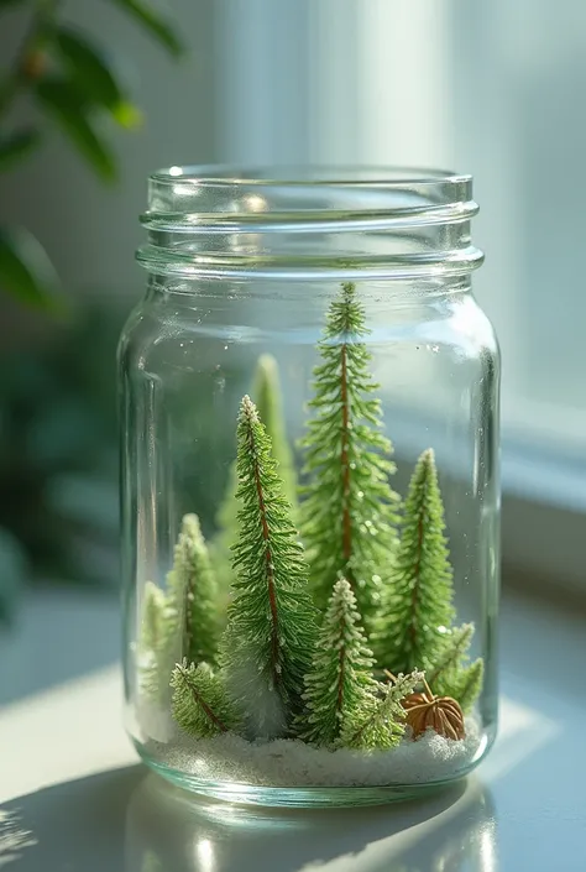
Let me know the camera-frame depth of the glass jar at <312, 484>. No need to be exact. I'd say 45 centimetres.
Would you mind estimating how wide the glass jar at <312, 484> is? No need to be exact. 8 centimetres, roughly.
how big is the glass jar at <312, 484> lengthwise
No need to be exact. Maybe 13 centimetres.
